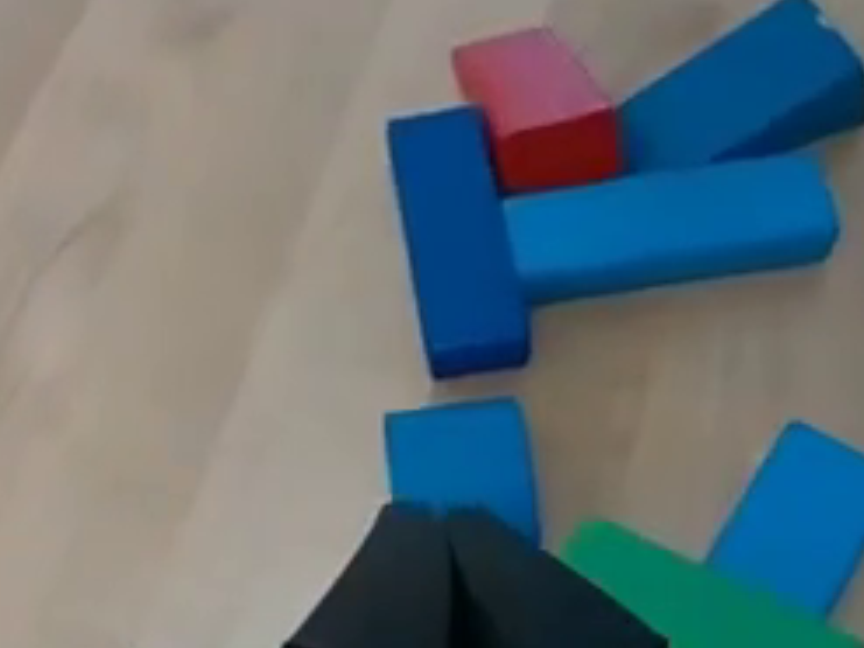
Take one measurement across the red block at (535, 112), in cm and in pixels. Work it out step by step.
Physical size ≈ 2.9 cm
Opposite edges: (492, 130), (596, 87)
Size in pixels = √((596 - 492)² + (130 - 87)²) = 113 px
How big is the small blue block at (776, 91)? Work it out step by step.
Physical size ≈ 5.4 cm
Opposite edges: (653, 171), (847, 46)
Size in pixels = √((847 - 653)² + (171 - 46)²) = 231 px
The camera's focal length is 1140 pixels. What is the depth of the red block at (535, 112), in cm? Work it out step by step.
Distance = focal length × physical size / size in pixels = 1140 × 2.9 / 113 = 29.3 cm
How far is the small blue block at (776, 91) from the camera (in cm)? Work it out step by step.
Distance = focal length × physical size / size in pixels = 1140 × 5.4 / 231 = 26.6 cm
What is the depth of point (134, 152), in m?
0.324
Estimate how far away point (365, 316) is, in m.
0.285
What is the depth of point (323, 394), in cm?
27.6
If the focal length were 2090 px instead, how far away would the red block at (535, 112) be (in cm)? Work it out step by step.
Distance = focal length × physical size / size in pixels = 2090 × 2.9 / 113 = 53.6 cm
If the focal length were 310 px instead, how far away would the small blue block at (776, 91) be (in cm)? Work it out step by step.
Distance = focal length × physical size / size in pixels = 310 × 5.4 / 231 = 7.2 cm
